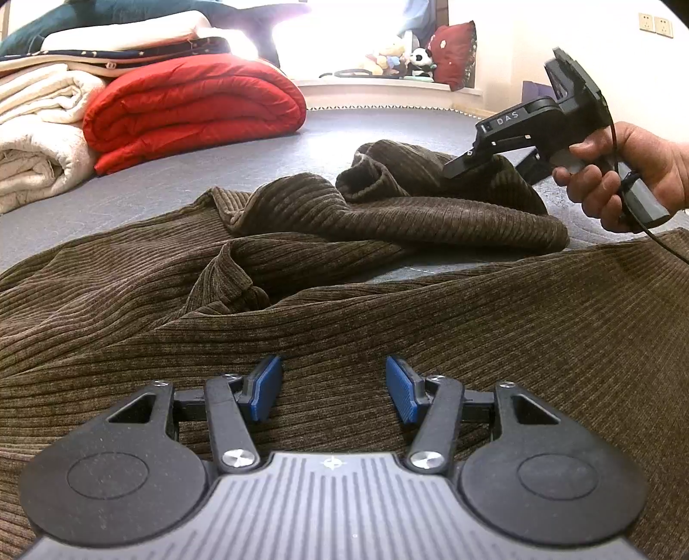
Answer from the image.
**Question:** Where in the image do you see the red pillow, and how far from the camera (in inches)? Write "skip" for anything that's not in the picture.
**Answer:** (452, 56), 49.7 in

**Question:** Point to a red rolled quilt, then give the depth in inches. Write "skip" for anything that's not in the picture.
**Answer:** (194, 108), 26.6 in

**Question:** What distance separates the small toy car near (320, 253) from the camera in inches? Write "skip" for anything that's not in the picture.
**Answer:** skip

